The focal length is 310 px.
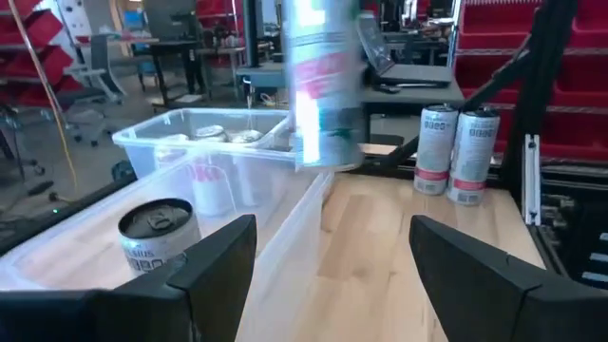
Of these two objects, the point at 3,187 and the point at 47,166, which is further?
the point at 47,166

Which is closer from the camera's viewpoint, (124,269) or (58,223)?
(124,269)

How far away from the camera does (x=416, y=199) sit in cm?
54.8

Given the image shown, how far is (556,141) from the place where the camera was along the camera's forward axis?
1.867 metres

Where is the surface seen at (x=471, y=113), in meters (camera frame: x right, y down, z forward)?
(0.256, -0.094, 0.476)

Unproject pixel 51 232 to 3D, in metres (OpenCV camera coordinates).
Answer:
(-0.391, 0.089, 0.466)

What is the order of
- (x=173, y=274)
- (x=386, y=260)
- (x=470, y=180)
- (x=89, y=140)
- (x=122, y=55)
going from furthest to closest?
1. (x=122, y=55)
2. (x=89, y=140)
3. (x=470, y=180)
4. (x=386, y=260)
5. (x=173, y=274)

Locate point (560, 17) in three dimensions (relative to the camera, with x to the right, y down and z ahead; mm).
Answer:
(353, -218, 424)

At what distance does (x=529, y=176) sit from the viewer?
0.495m

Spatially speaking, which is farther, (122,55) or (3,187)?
(122,55)

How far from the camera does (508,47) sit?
175.7cm

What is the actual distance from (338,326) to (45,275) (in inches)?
15.49

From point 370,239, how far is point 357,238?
0.059ft

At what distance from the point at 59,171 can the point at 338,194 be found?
11.003ft

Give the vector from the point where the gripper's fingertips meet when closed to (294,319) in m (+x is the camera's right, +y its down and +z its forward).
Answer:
(-0.024, 0.139, 0.224)

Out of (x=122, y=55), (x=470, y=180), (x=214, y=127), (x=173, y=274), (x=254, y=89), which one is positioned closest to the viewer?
(x=173, y=274)

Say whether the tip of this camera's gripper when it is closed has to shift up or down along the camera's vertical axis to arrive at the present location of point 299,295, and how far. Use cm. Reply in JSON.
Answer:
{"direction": "down", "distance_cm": 12.5}

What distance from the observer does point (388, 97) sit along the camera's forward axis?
3.276 ft

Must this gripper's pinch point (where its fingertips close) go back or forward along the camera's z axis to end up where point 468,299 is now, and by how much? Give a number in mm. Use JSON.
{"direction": "back", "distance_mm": 35}

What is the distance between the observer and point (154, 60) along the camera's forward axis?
4.237m

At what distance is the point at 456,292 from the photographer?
0.260 feet

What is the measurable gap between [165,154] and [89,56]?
3997mm

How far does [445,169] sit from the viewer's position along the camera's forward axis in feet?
1.740

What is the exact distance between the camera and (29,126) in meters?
3.891

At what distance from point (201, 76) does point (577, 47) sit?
432.7cm

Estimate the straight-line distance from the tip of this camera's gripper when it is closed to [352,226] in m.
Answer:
0.384

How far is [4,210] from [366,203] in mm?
2951
